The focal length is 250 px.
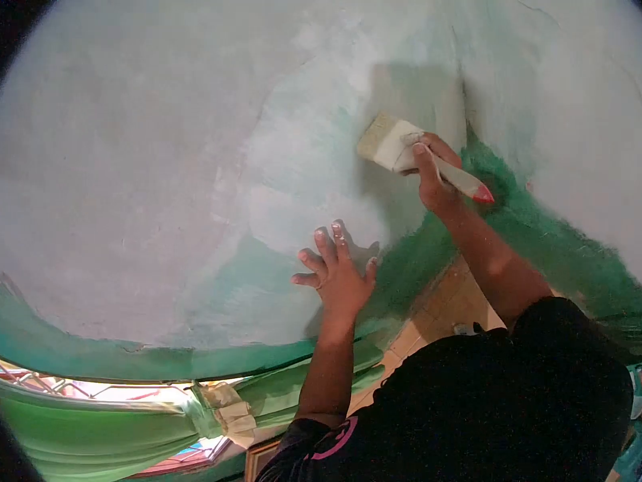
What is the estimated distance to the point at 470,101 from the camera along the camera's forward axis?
0.432m

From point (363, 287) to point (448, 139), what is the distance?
42.3cm

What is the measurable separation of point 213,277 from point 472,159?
0.768 metres

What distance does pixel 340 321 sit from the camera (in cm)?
37.6

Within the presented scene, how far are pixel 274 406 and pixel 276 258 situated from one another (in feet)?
1.208

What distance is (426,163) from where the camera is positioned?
10.26 inches

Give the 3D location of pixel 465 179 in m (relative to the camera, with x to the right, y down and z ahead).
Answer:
(0.168, -0.075, 0.248)

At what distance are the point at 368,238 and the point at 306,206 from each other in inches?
8.02

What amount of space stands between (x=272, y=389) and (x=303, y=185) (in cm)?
42.9

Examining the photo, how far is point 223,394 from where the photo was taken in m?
0.369

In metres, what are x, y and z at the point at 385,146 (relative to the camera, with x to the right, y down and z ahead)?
(0.082, -0.125, 0.298)

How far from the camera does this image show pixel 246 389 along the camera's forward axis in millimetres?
428

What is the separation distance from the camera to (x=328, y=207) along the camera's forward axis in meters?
0.360

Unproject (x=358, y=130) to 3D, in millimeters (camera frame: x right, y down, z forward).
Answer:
(48, -150, 309)

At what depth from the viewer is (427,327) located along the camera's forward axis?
1281 mm

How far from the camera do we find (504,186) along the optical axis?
0.638 meters

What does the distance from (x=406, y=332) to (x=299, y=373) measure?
1046 mm

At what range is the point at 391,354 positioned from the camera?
127.2 centimetres

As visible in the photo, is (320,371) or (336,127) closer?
(336,127)
